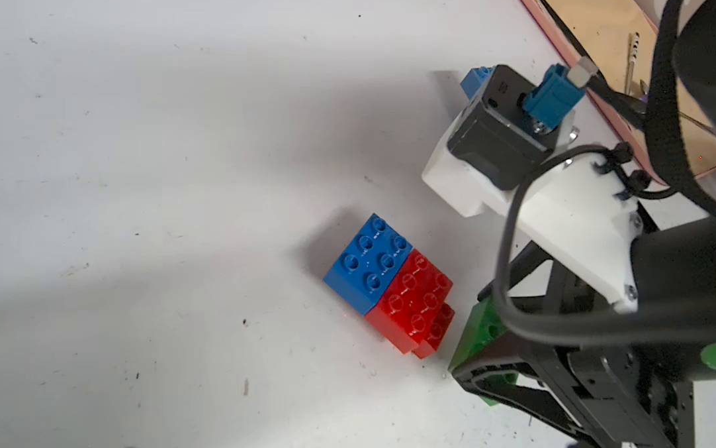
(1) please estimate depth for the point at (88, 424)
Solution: I'd estimate 20.6 cm.
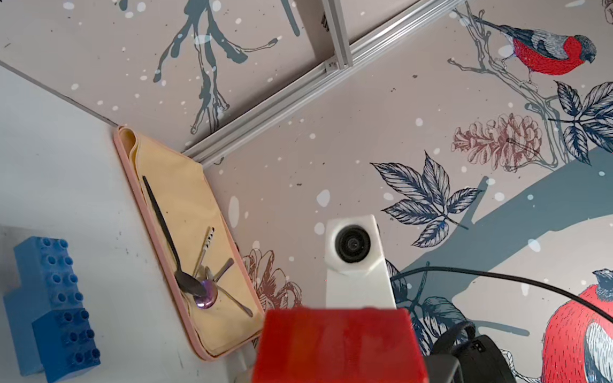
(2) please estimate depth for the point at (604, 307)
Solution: I'd estimate 60.0 cm.
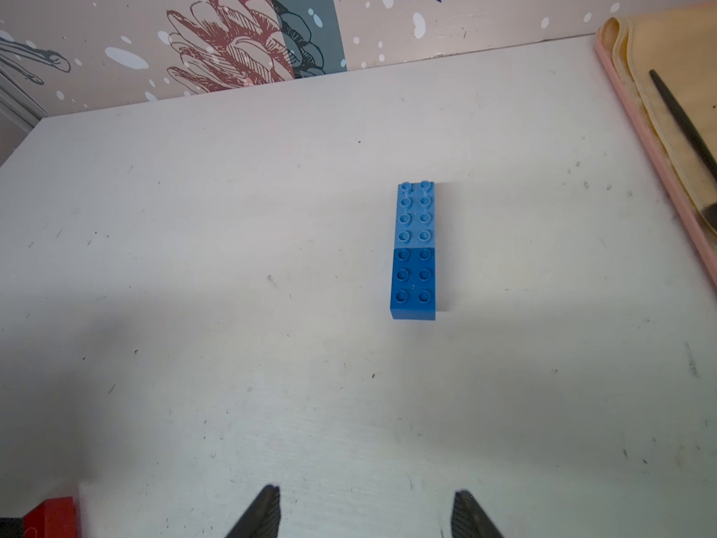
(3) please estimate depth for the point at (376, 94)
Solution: I'd estimate 32.1 cm.
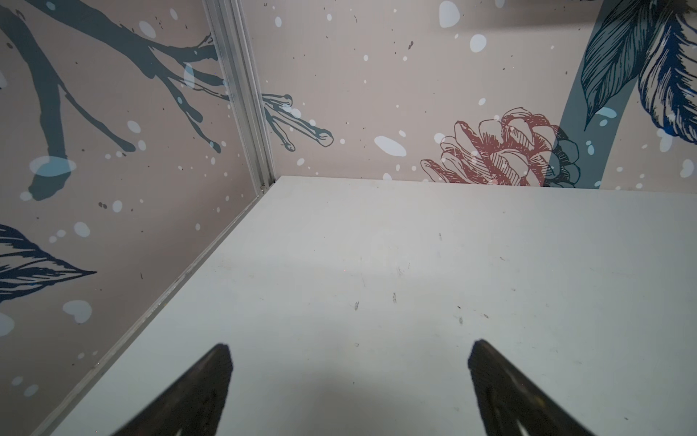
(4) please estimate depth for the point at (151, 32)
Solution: I'd estimate 30.3 cm.
